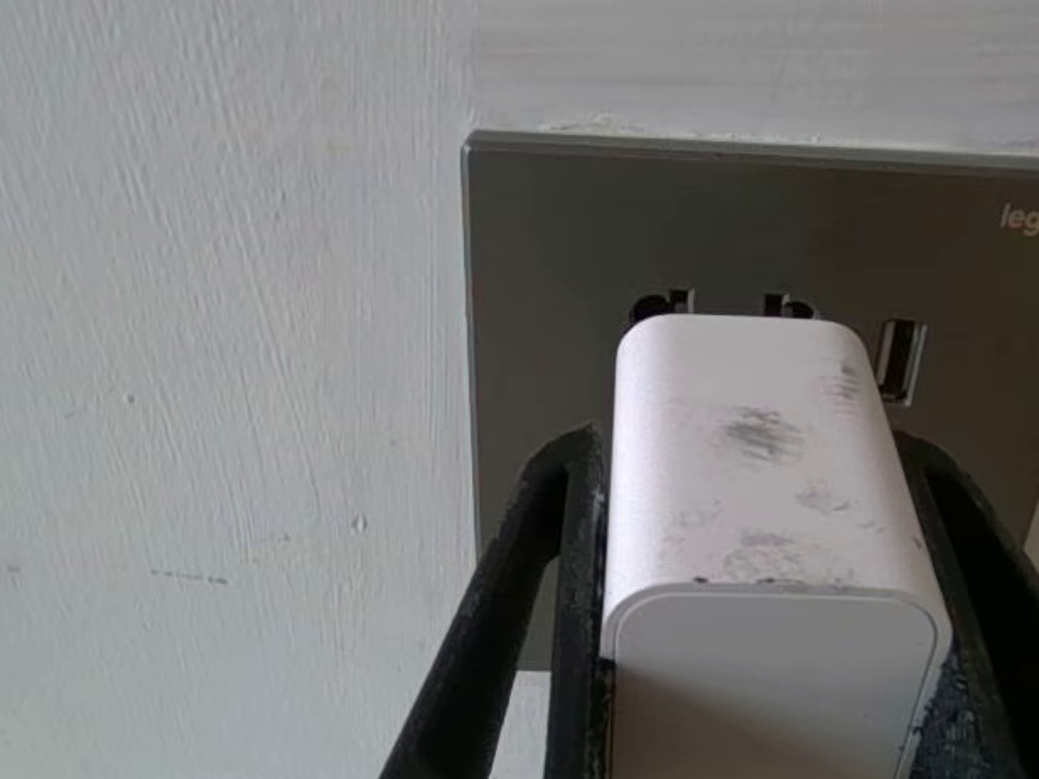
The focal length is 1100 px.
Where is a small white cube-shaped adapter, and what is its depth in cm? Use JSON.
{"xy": [775, 629], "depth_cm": 9.5}
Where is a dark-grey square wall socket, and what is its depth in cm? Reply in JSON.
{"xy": [925, 247], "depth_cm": 13.9}
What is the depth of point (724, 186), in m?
0.134
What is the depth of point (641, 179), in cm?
13.3
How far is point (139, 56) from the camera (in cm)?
13.4
